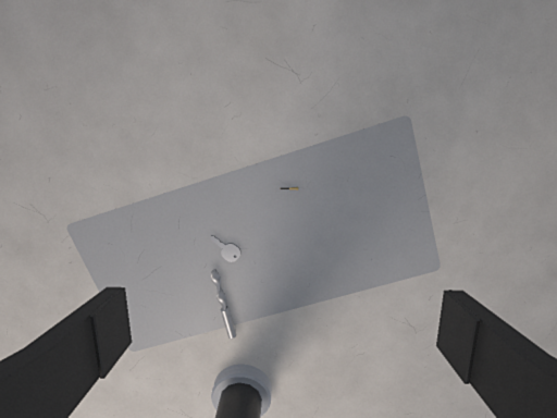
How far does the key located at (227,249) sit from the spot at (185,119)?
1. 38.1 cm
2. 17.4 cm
2
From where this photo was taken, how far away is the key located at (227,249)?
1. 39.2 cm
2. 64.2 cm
1
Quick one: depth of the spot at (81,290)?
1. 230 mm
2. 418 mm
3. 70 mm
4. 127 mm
2
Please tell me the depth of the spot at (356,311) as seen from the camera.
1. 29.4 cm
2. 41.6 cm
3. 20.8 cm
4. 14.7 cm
2
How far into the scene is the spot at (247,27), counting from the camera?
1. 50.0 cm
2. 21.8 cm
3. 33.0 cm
3
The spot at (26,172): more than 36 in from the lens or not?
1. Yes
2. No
2
